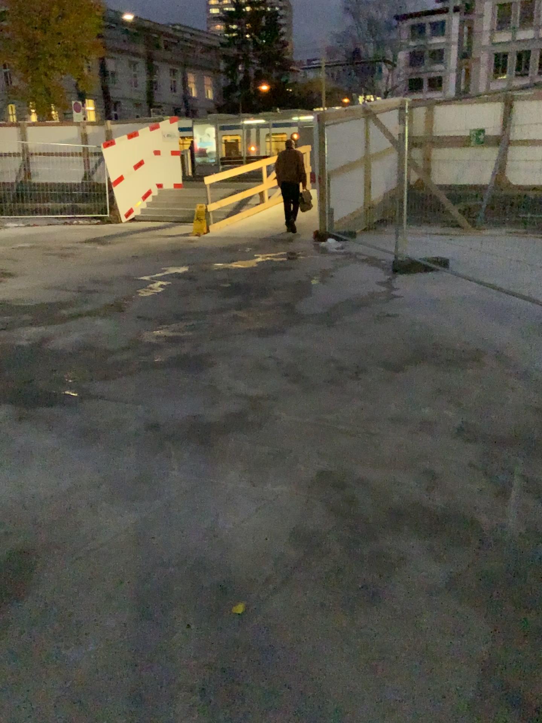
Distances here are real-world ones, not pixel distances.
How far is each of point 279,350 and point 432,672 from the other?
3.09 meters

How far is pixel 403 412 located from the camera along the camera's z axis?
3.56 metres

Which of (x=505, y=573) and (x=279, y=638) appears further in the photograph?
(x=505, y=573)

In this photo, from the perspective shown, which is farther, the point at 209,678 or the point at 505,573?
the point at 505,573

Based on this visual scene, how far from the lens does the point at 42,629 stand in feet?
6.62

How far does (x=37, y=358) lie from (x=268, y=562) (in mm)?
3181

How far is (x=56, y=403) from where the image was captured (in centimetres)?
388

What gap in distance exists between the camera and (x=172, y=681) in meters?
1.82

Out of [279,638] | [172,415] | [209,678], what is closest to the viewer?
[209,678]

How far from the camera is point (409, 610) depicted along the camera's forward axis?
2.05 metres

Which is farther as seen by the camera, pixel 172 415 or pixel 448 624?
pixel 172 415

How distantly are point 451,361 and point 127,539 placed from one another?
9.04 ft

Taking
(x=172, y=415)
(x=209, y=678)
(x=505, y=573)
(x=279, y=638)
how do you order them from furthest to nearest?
1. (x=172, y=415)
2. (x=505, y=573)
3. (x=279, y=638)
4. (x=209, y=678)

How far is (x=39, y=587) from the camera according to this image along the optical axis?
7.29 feet

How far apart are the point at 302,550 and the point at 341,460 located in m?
0.76

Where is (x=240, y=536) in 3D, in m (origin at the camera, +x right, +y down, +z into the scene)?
(-0.12, 0.76, 2.48)

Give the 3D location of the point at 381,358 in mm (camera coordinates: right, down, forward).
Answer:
(829, 38, 4449)

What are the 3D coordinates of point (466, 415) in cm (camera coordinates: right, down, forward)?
(114, 36, 348)

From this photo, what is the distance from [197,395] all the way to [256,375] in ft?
1.65

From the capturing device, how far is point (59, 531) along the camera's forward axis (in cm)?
256

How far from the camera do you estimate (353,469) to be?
2959 mm

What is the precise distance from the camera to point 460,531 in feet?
8.00

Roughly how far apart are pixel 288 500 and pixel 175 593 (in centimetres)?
72
